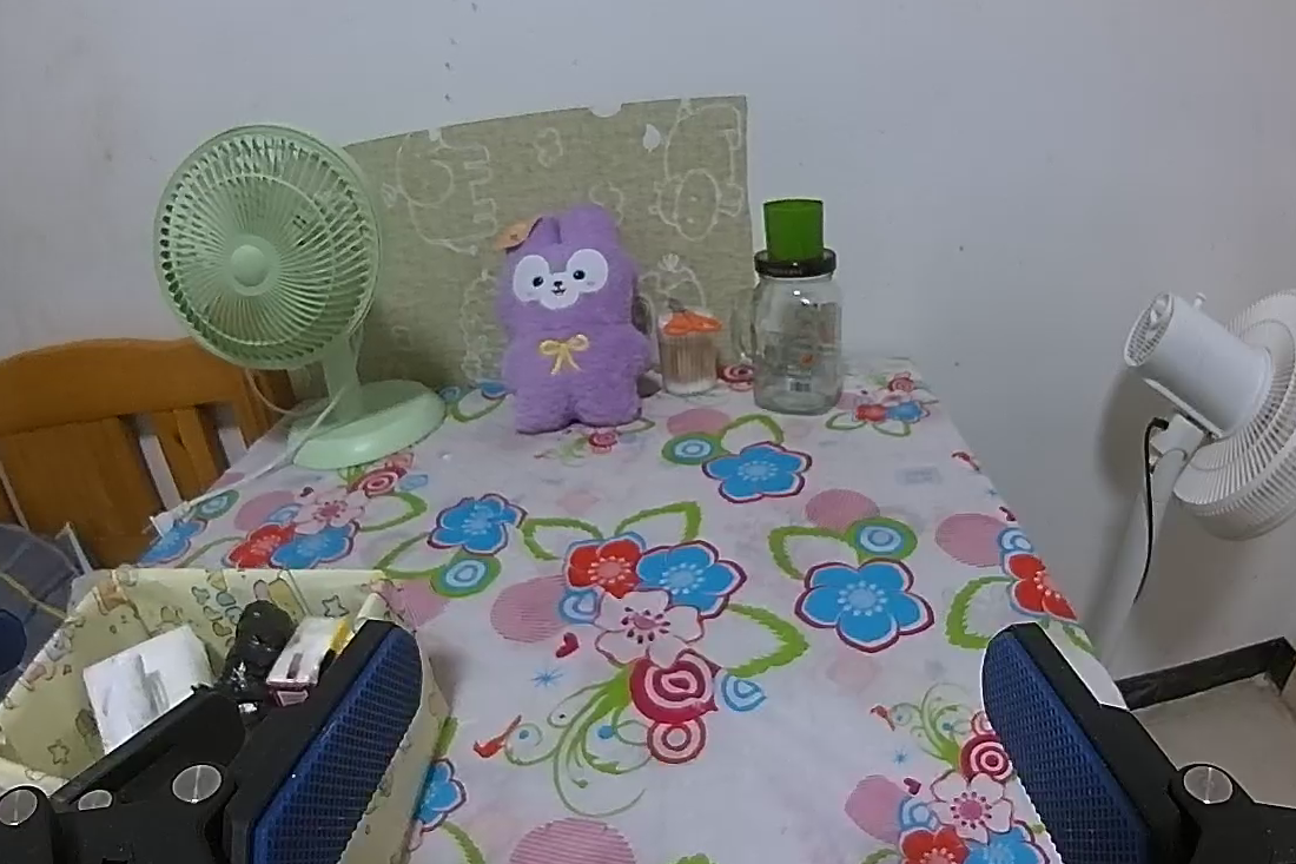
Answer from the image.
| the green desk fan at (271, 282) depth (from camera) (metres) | 0.509 |
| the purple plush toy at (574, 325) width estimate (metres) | 0.125 |
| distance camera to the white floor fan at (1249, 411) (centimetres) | 59.5 |
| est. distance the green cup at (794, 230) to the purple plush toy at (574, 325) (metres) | 0.213 |
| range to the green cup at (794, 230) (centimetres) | 59.6 |
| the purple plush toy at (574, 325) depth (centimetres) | 64.4 |
